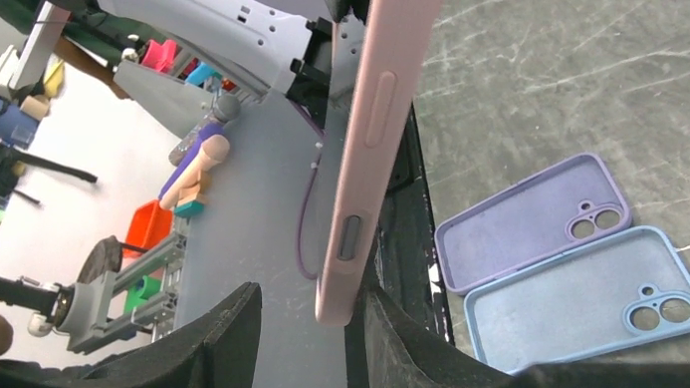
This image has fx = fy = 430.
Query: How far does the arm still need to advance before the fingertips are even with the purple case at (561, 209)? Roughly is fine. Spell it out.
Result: One hundred sixty-one millimetres.
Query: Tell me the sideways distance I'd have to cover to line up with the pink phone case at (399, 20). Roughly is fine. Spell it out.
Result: Nineteen millimetres to the right.
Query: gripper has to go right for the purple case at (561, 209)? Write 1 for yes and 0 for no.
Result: 1
